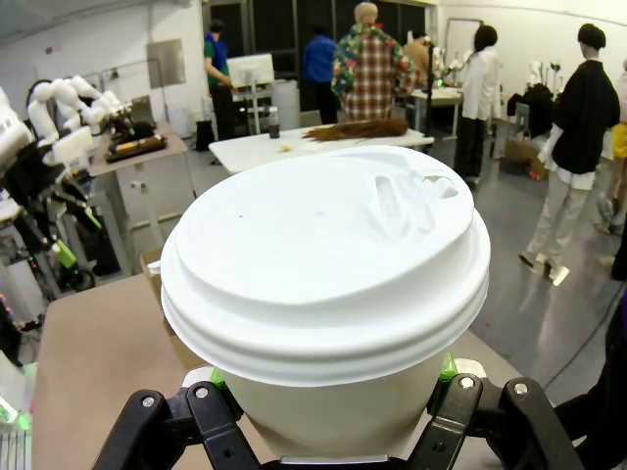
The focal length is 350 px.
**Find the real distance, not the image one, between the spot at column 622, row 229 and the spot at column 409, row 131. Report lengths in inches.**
distance from the spot at column 622, row 229 to the spot at column 409, row 131 is roughly 99.6 in

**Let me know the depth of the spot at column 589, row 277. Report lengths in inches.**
The z-distance from the camera to the spot at column 589, row 277 is 83.3 in.

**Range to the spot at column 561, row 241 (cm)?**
Along the camera's viewing axis, the spot at column 561, row 241 is 205.0 cm out.

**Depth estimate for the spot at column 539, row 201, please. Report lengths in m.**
The depth of the spot at column 539, row 201 is 3.225 m.

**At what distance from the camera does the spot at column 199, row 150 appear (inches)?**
Seen from the camera, the spot at column 199, row 150 lies at a depth of 192.6 in.

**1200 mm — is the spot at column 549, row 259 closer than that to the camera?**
no

